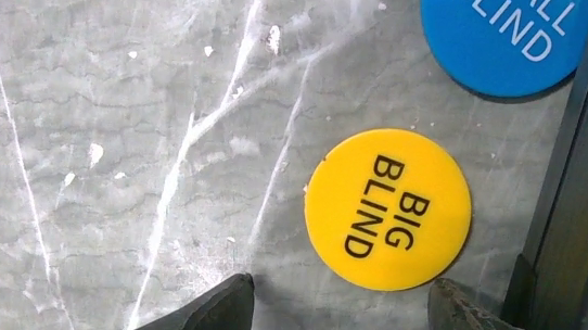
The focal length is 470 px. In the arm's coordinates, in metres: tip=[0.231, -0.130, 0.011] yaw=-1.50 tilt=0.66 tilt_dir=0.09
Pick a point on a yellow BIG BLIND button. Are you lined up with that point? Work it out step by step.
Yellow BIG BLIND button: at (388, 195)
Going straight down, the gripper lands at: (339, 279)
Gap right in the picture: about 0.015 m
Gap up in the picture: about 0.029 m
Picture right, in the arm's axes = (cos(yaw), sin(yaw)) = (cos(-1.50), sin(-1.50)) = (0.071, -0.997)
Picture up, in the arm's axes = (-sin(yaw), cos(yaw)) = (0.997, 0.071)
Move = gap right * picture right + gap up * picture up = 0.015 * (0.071, -0.997) + 0.029 * (0.997, 0.071) = (0.030, -0.013) m
Target = tip + move = (0.231, -0.130) + (0.030, -0.013) = (0.261, -0.143) m
Length of the move = sqrt(0.030^2 + (-0.013)^2) = 0.033 m
Lined up (within 0.02 m)? 0.033 >= 0.02, so no
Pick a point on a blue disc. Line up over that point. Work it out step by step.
Blue disc: at (507, 13)
Going straight down, the gripper lands at: (339, 279)
Gap right in the picture: about 0.046 m
Gap up in the picture: about 0.080 m
Picture right, in the arm's axes = (cos(yaw), sin(yaw)) = (cos(-1.50), sin(-1.50)) = (0.071, -0.997)
Picture up, in the arm's axes = (-sin(yaw), cos(yaw)) = (0.997, 0.071)
Move = gap right * picture right + gap up * picture up = 0.046 * (0.071, -0.997) + 0.080 * (0.997, 0.071) = (0.083, -0.040) m
Target = tip + move = (0.231, -0.130) + (0.083, -0.040) = (0.314, -0.170) m
Length of the move = sqrt(0.083^2 + (-0.040)^2) = 0.092 m
Lined up to begin with (within 0.02 m)? 0.092 >= 0.02, so no
